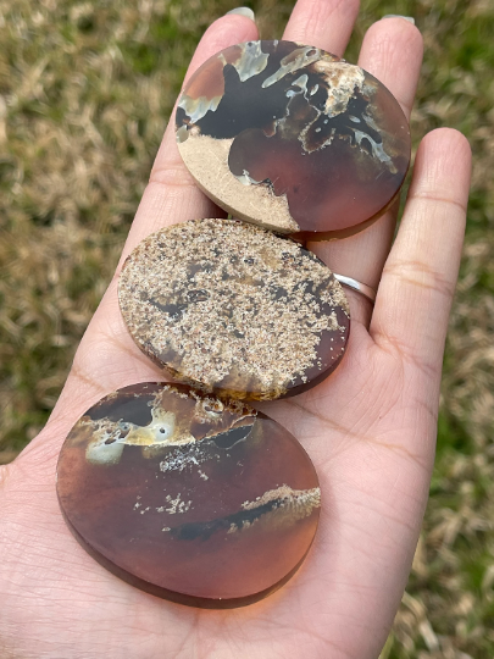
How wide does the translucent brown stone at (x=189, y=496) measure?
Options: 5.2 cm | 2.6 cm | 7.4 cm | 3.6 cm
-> 5.2 cm
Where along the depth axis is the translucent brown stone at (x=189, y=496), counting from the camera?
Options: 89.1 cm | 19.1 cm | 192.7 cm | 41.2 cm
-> 19.1 cm
